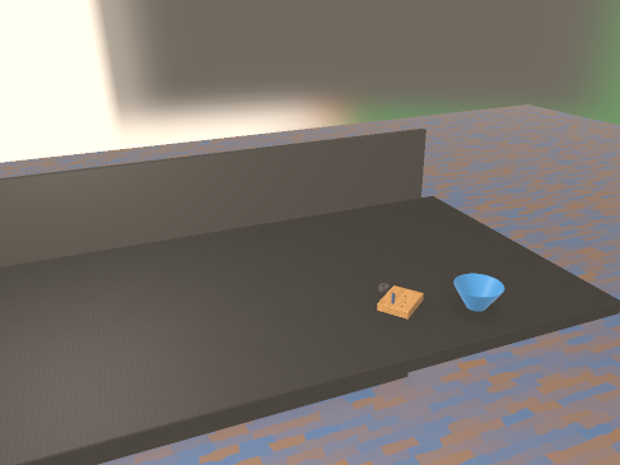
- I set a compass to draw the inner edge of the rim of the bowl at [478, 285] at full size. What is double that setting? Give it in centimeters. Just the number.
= 9
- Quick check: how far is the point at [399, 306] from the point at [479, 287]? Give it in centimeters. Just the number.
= 17
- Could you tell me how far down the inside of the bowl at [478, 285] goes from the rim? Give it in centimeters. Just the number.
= 4
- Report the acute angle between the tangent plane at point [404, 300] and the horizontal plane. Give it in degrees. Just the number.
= 0
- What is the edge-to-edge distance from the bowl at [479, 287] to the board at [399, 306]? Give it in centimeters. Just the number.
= 6
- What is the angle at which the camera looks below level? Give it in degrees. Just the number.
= 24
